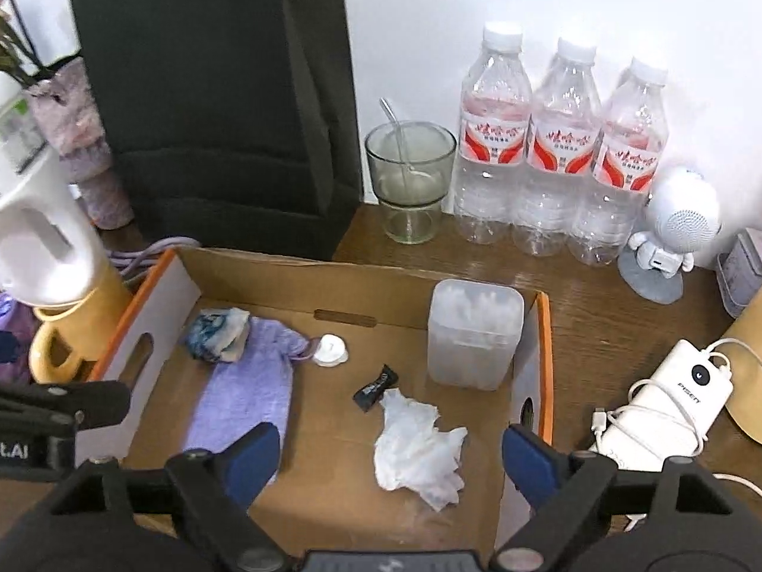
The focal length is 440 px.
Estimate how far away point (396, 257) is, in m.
0.450
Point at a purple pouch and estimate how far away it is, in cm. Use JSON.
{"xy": [248, 392], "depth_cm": 33.2}
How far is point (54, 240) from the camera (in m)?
0.311
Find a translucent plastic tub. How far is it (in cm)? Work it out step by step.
Location: (475, 322)
Opposite edges: (428, 328), (518, 341)
Apparent span = √((518 - 428)² + (341 - 328)²) = 91 px
Actual span ≈ 6.3 cm
Distance from the camera = focal length · actual span / apparent span = 440 · 6.3 / 91 = 30.5 cm
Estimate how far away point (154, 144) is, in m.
0.368
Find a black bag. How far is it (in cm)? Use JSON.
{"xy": [218, 62], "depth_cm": 28.5}
